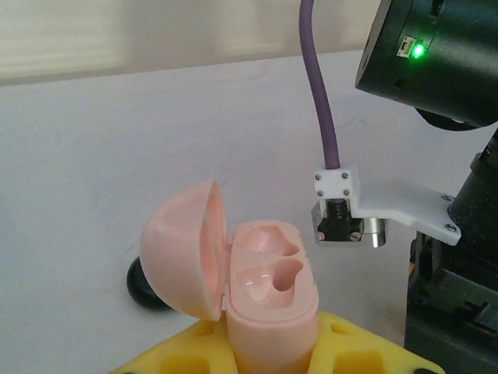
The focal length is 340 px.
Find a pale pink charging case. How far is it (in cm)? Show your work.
Pixel: (271, 290)
Edge pixels: (166, 203), (312, 346)
Size in the image = √((312 − 166)² + (346 − 203)²) = 204 px
Actual size ≈ 4.5 cm
Distance from the camera = focal length × actual size ÷ size in the image = 340 × 4.5 ÷ 204 = 7.5 cm
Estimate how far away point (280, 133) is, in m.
0.42
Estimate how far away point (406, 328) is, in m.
0.17
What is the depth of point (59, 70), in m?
0.47
